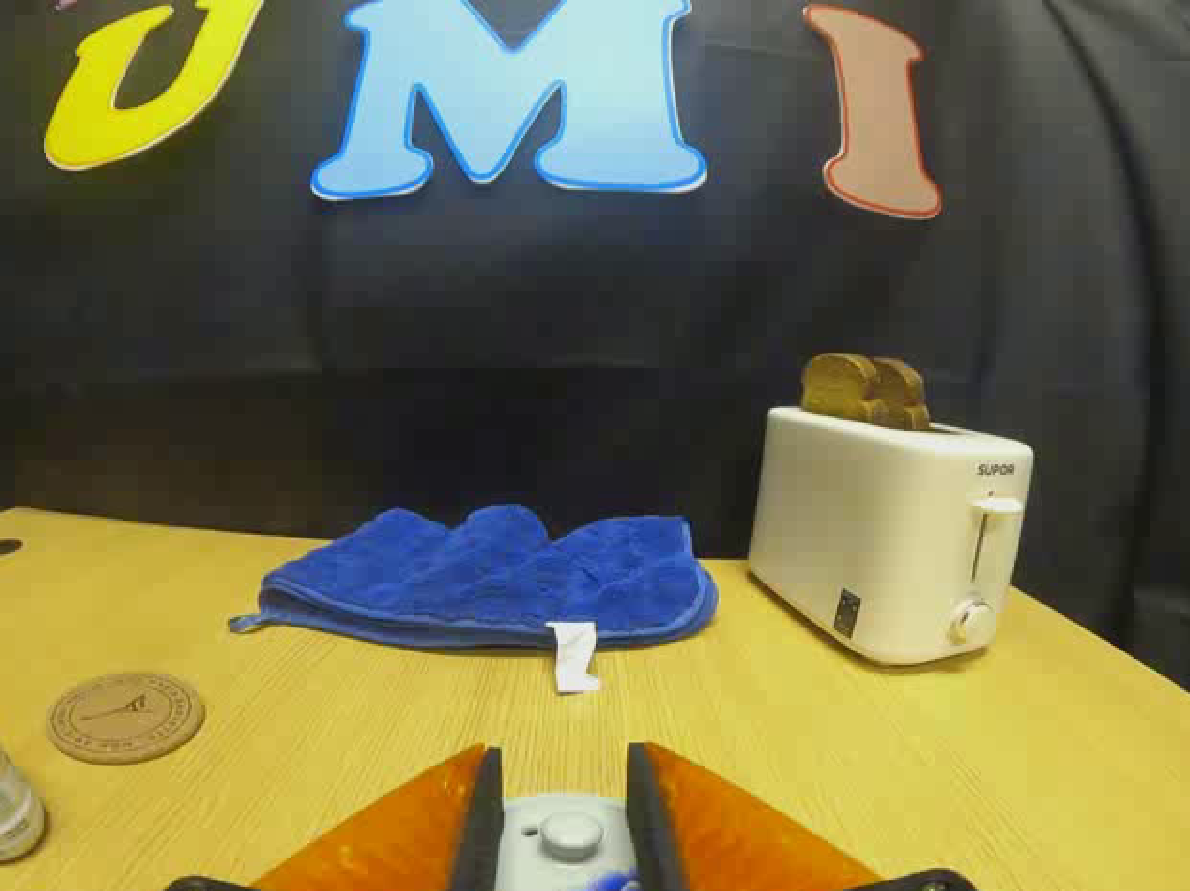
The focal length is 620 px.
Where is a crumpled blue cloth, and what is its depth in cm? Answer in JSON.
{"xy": [489, 575], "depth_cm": 38.4}
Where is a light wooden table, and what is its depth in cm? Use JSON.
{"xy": [959, 782], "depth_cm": 19.4}
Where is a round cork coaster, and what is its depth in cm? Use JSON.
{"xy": [127, 717], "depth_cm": 22.5}
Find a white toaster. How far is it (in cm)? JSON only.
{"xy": [892, 529], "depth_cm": 30.7}
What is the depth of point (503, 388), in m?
0.530
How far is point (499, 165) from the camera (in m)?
0.481
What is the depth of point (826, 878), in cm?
7.4
